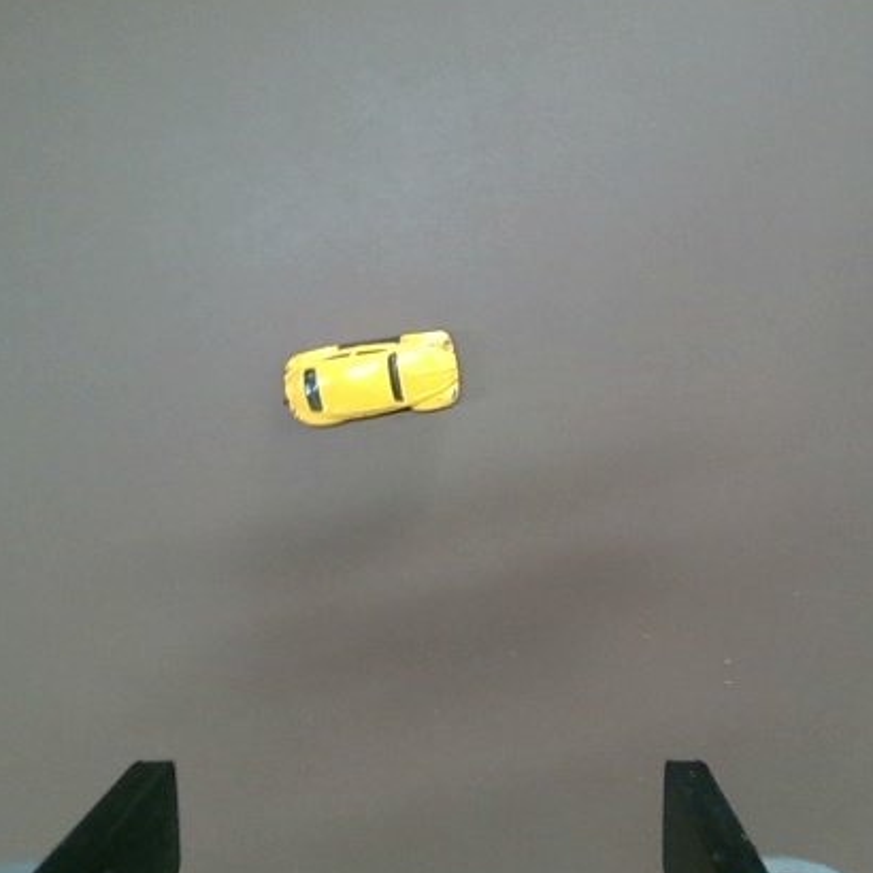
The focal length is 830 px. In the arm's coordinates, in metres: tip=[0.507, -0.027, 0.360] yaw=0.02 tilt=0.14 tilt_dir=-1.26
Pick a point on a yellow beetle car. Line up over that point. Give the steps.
Yellow beetle car: at (337, 384)
Going straight down, the gripper lands at: (435, 435)
Offset right in the image ≈ -0.055 m
Offset up in the image ≈ 0.038 m
Image right, in the arm's axes = (cos(yaw), sin(yaw)) = (cos(0.02), sin(0.02)) = (1.000, 0.020)
Image up, in the arm's axes = (-sin(yaw), cos(yaw)) = (-0.020, 1.000)
Move = offset right * image right + offset up * image up = -0.055 * (1.000, 0.020) + 0.038 * (-0.020, 1.000) = (-0.056, 0.037) m
New position = tip + move = (0.507, -0.027) + (-0.056, 0.037) = (0.451, 0.010) m
Length of the move = sqrt((-0.056)^2 + 0.037^2) = 0.067 m
Lined up before moving (within 0.02 m)? 0.067 >= 0.02, so no
